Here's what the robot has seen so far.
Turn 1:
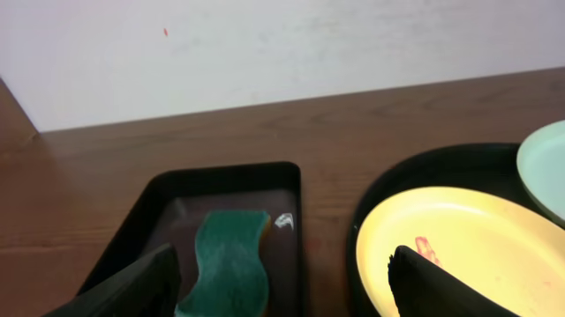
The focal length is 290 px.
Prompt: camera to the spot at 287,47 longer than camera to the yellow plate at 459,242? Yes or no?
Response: Yes

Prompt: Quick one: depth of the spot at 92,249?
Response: ~328 millimeters

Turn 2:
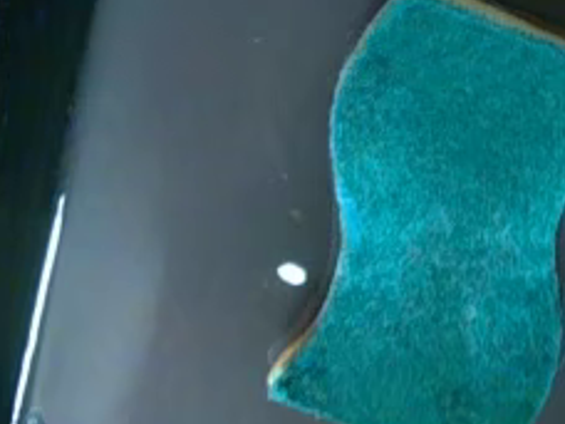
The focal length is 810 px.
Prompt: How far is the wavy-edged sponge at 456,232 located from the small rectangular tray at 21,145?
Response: ~115 millimeters

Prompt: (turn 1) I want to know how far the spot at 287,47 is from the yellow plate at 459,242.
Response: ~431 millimeters

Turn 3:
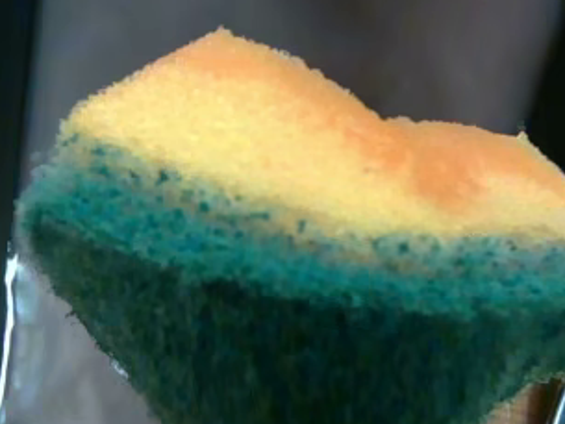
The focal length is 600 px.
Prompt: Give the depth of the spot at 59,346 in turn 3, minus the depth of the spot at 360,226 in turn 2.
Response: 44 millimeters

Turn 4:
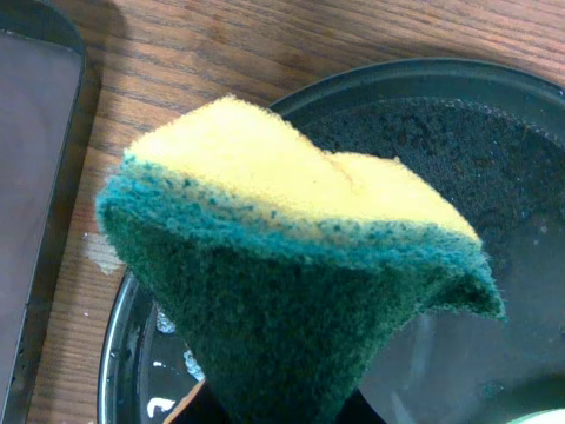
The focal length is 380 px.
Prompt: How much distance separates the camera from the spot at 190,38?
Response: ~205 millimeters

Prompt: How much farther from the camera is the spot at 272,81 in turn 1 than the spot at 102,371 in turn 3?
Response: 332 millimeters

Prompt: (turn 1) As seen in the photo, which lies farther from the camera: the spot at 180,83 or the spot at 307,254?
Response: The spot at 180,83

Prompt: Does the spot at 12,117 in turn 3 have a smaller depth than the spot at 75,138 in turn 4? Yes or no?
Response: No

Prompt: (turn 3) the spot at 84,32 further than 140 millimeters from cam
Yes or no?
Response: Yes

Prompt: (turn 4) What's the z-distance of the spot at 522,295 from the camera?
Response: ~230 millimeters

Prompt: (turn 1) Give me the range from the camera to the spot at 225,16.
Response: ~509 millimeters

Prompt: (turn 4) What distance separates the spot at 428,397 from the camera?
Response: ~224 millimeters

